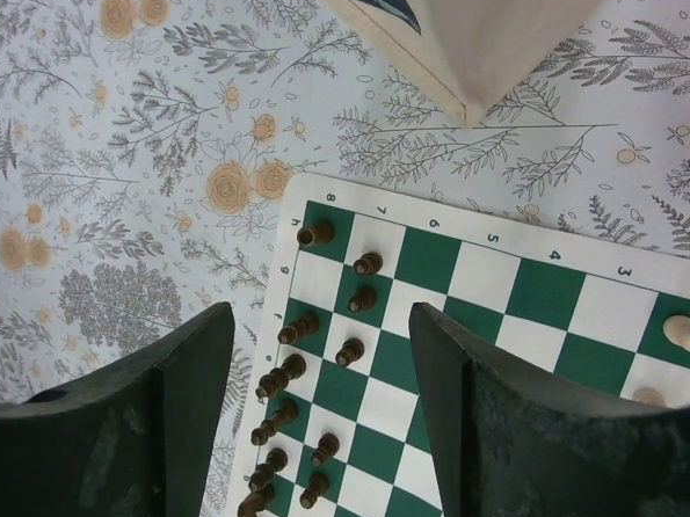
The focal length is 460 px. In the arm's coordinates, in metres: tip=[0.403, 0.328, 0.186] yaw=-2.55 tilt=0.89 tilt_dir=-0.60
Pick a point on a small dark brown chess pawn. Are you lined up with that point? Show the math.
Small dark brown chess pawn: at (327, 448)
Where the gripper would land, going straight down: (427, 269)
Error right in the picture ≈ -0.070 m
Error up in the picture ≈ -0.133 m
Picture right, in the arm's axes = (cos(yaw), sin(yaw)) = (cos(-2.55), sin(-2.55)) = (-0.830, -0.558)
Picture up, in the arm's axes = (-sin(yaw), cos(yaw)) = (0.558, -0.830)
Move = error right * picture right + error up * picture up = -0.070 * (-0.830, -0.558) + (-0.133) * (0.558, -0.830) = (-0.016, 0.149) m
Target = tip + move = (0.403, 0.328) + (-0.016, 0.149) = (0.387, 0.477) m
Distance to move = sqrt((-0.016)^2 + 0.149^2) = 0.150 m
Lined up (within 0.02 m)? 0.150 >= 0.02, so no
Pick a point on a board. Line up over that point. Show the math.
Board: at (578, 304)
Where the gripper would land, going straight down: (427, 269)
Error right in the picture ≈ 0.089 m
Error up in the picture ≈ -0.018 m
Picture right, in the arm's axes = (cos(yaw), sin(yaw)) = (cos(-2.55), sin(-2.55)) = (-0.830, -0.558)
Picture up, in the arm's axes = (-sin(yaw), cos(yaw)) = (0.558, -0.830)
Move = error right * picture right + error up * picture up = 0.089 * (-0.830, -0.558) + (-0.018) * (0.558, -0.830) = (-0.084, -0.035) m
Target = tip + move = (0.403, 0.328) + (-0.084, -0.035) = (0.319, 0.293) m
Distance to move = sqrt((-0.084)^2 + (-0.035)^2) = 0.091 m
Lined up before moving (within 0.02 m)? 0.091 >= 0.02, so no
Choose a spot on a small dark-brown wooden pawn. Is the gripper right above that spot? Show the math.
Small dark-brown wooden pawn: at (354, 349)
Where the gripper would land, going straight down: (427, 269)
Error right in the picture ≈ -0.049 m
Error up in the picture ≈ -0.056 m
Picture right, in the arm's axes = (cos(yaw), sin(yaw)) = (cos(-2.55), sin(-2.55)) = (-0.830, -0.558)
Picture up, in the arm's axes = (-sin(yaw), cos(yaw)) = (0.558, -0.830)
Move = error right * picture right + error up * picture up = -0.049 * (-0.830, -0.558) + (-0.056) * (0.558, -0.830) = (0.009, 0.074) m
Target = tip + move = (0.403, 0.328) + (0.009, 0.074) = (0.412, 0.402) m
Distance to move = sqrt(0.009^2 + 0.074^2) = 0.075 m
Lined up (within 0.02 m)? 0.075 >= 0.02, so no
